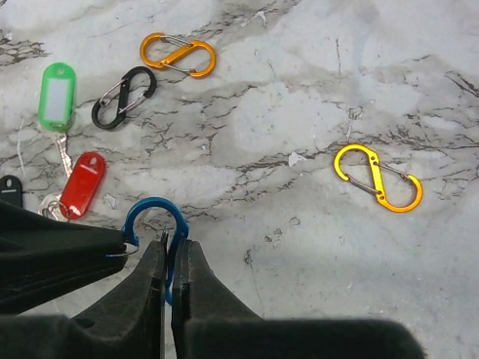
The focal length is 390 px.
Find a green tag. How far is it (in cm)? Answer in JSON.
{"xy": [55, 105], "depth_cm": 26.4}
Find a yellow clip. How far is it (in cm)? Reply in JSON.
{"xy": [378, 191], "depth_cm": 21.5}
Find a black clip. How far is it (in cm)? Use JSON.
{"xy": [124, 92], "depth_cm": 25.4}
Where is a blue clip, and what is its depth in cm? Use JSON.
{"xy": [130, 233], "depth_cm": 15.5}
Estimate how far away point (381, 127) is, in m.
0.22
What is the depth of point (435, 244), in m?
0.21
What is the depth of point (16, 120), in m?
0.28
